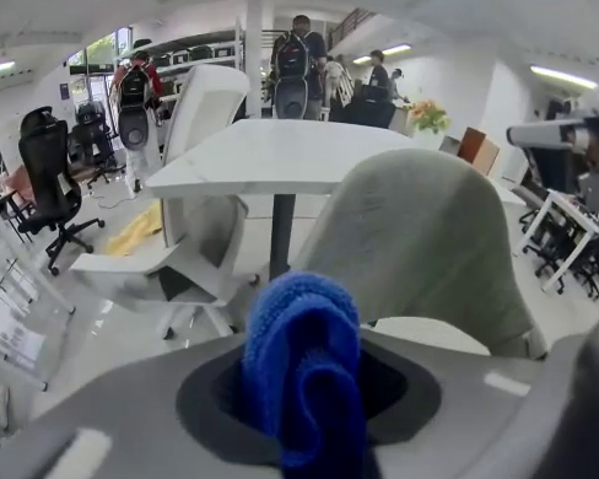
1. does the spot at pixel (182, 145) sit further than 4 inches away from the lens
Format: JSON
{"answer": true}
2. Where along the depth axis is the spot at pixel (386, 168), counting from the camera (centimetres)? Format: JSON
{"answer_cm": 16.2}
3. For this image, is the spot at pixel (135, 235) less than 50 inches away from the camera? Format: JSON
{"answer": true}
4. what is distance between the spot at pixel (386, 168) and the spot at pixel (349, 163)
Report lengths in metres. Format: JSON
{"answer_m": 0.099}
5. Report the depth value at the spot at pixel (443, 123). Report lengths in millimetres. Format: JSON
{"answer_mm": 362}
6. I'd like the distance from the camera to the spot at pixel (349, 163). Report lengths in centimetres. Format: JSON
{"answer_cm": 25.2}
